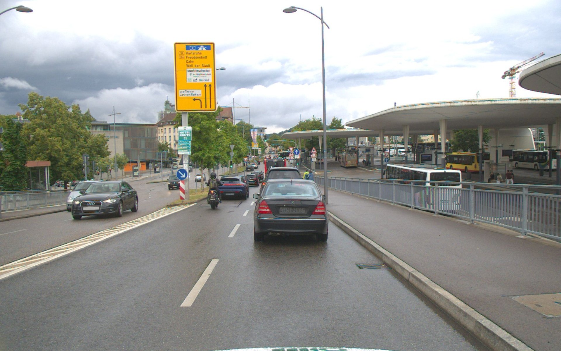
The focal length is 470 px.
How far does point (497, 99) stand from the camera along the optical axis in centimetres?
3352

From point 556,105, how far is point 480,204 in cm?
2846

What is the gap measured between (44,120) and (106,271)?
5463 cm

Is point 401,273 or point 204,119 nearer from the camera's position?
point 401,273

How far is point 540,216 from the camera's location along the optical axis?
8.91 m

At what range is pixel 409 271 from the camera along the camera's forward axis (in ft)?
22.9

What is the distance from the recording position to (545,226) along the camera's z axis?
881 cm

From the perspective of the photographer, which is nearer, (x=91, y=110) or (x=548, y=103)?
(x=548, y=103)

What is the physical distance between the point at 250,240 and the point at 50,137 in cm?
4932

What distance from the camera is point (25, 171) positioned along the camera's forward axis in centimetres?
2711

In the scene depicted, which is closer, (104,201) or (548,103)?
(104,201)

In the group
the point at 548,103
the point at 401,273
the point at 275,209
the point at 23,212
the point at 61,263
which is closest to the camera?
the point at 401,273

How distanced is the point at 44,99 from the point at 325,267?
55489 millimetres

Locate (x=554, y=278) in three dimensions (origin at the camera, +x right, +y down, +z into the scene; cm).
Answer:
(336, 125, 588)

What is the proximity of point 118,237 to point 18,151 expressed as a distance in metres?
19.6

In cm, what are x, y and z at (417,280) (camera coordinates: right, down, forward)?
(182, 142, 650)

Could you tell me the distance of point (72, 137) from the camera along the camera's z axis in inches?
2205

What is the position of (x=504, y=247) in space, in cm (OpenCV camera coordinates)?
(381, 124, 821)

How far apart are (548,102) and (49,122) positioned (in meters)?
50.2

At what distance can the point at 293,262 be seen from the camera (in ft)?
27.5

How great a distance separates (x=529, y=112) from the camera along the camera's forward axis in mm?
36106

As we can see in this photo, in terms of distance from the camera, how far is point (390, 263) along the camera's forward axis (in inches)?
316

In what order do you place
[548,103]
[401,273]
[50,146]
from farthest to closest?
[50,146] → [548,103] → [401,273]
